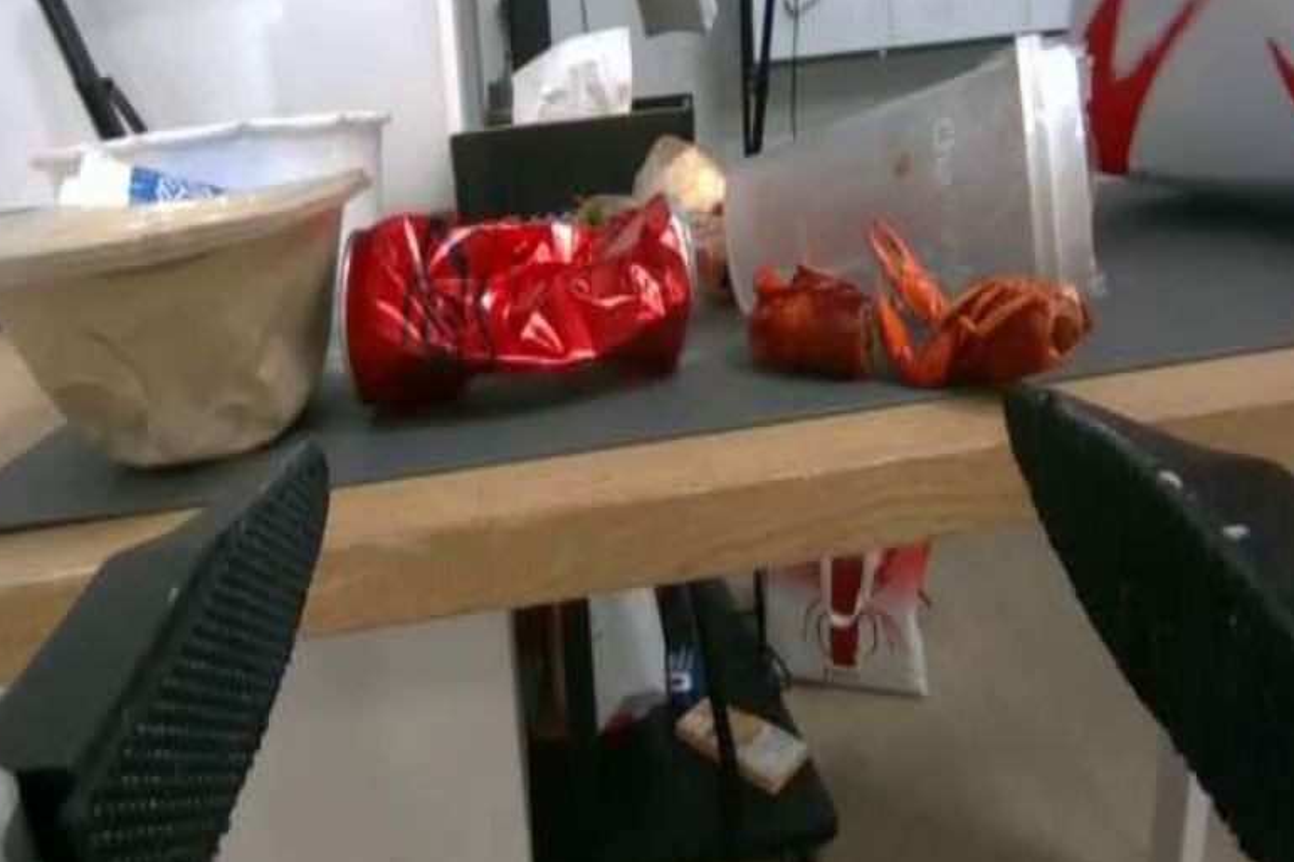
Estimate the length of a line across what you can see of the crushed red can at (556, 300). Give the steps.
Actual size ≈ 12.9 cm
Edges: (345, 316), (692, 291)
Size in pixels = √((692 - 345)² + (316 - 291)²) = 348 px
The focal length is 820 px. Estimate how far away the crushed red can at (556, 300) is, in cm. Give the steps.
Depth = focal length × actual size / size in pixels = 820 × 12.9 / 348 = 30.4 cm
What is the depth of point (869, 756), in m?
1.366
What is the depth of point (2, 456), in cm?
33.1
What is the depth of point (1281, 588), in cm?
7.5
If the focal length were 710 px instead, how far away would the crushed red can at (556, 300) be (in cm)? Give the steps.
Depth = focal length × actual size / size in pixels = 710 × 12.9 / 348 = 26.3 cm
